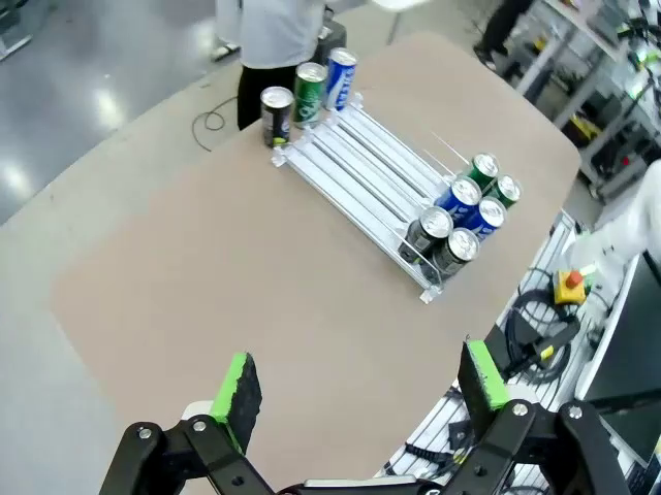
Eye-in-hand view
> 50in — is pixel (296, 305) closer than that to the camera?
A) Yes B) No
A
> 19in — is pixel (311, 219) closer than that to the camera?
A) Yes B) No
B
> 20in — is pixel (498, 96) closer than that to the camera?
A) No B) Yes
A
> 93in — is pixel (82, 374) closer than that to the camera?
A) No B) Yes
B
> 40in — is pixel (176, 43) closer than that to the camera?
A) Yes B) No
B
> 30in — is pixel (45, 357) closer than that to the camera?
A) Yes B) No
B
